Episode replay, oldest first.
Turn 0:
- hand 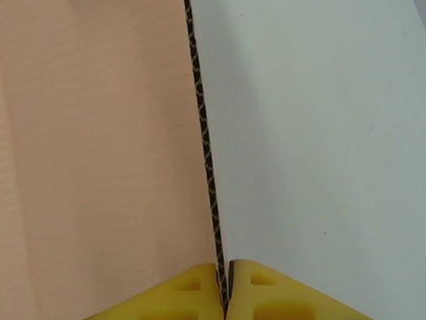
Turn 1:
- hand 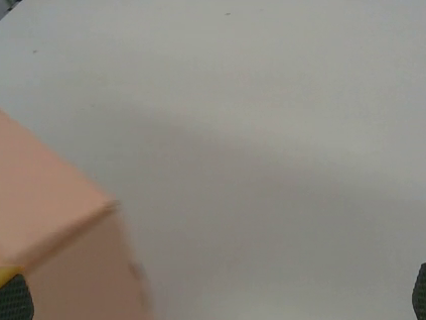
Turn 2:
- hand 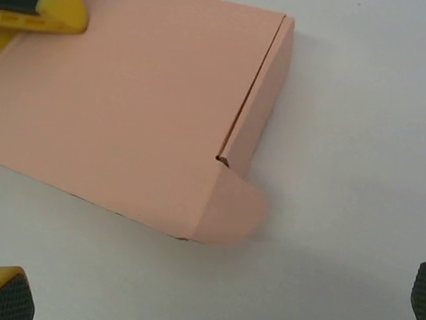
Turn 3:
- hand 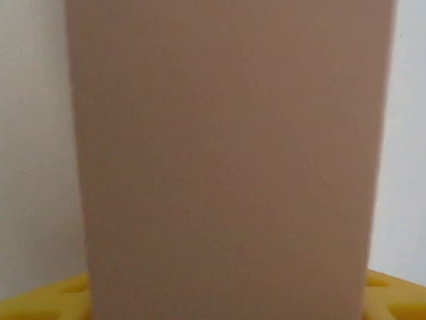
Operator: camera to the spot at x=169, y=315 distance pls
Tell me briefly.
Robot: The depth is 2.4 inches.
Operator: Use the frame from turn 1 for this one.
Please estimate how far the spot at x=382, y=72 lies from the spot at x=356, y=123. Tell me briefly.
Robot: Approximately 2.8 inches.
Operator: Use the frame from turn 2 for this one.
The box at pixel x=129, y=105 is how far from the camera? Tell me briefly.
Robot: It's roughly 7.7 inches from the lens.
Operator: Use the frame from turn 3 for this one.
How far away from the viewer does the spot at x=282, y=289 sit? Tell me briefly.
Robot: It's 2.4 inches away.
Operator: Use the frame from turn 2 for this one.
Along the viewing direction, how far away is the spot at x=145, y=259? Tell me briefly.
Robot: Approximately 7.9 inches.
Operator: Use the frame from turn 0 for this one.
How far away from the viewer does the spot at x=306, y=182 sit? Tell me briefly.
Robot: It's 11.6 inches away.
